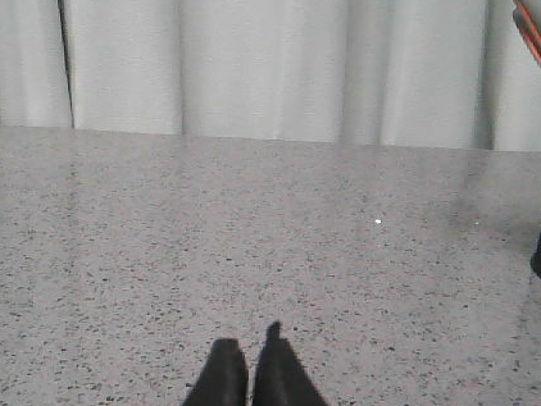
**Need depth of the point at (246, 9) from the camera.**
Approx. 0.596 m

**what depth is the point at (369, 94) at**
Approx. 0.639 m

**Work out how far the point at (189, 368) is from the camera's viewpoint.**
Approx. 0.272 m

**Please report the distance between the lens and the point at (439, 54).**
Approx. 0.608 m

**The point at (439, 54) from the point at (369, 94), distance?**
Approx. 0.075 m

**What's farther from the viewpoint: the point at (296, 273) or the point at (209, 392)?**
The point at (296, 273)

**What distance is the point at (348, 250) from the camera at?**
Approx. 0.395 m

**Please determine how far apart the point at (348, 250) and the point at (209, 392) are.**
Approx. 0.310 m

